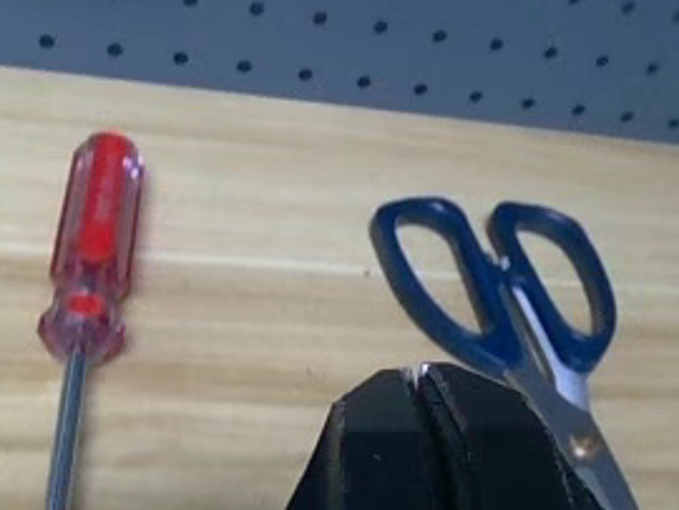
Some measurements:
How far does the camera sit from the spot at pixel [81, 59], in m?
0.378 metres
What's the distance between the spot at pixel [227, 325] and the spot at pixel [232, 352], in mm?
11 millimetres
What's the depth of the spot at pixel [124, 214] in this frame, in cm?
29.7 centimetres
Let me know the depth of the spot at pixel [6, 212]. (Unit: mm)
305 millimetres
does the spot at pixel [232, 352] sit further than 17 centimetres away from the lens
yes
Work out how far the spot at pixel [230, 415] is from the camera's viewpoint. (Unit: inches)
10.4 inches
